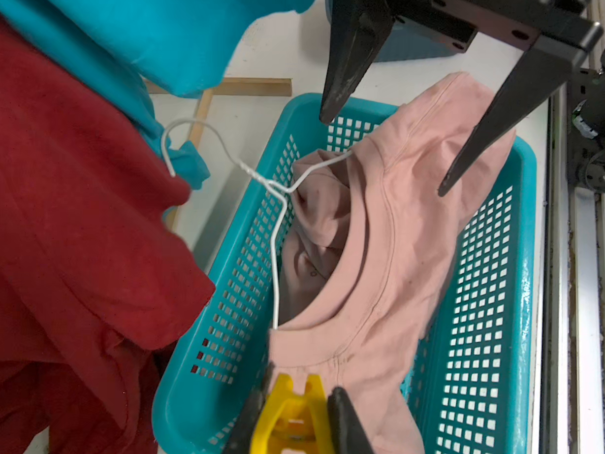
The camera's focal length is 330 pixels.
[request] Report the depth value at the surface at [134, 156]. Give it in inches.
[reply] 7.1 in
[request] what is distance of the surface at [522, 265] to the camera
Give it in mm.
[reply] 281 mm
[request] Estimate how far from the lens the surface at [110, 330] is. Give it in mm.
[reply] 213 mm
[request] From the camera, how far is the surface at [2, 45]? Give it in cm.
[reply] 11.5 cm
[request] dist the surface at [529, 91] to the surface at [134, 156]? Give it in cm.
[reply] 20.1 cm
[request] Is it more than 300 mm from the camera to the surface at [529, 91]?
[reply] no
